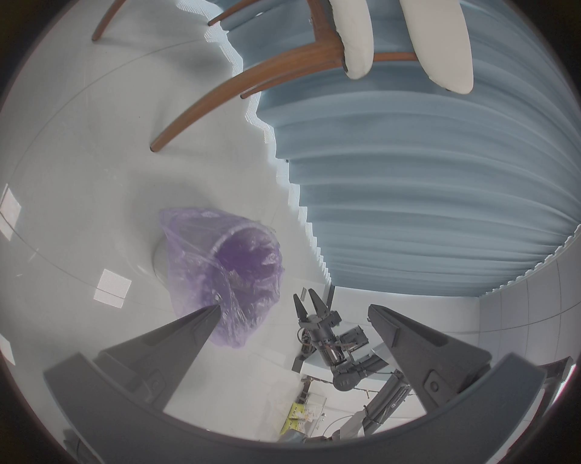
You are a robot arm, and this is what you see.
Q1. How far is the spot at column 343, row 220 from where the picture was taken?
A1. 104.0 centimeters

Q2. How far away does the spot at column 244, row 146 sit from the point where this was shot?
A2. 55.1 centimeters

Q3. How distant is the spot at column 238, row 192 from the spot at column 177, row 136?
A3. 28.1 centimeters

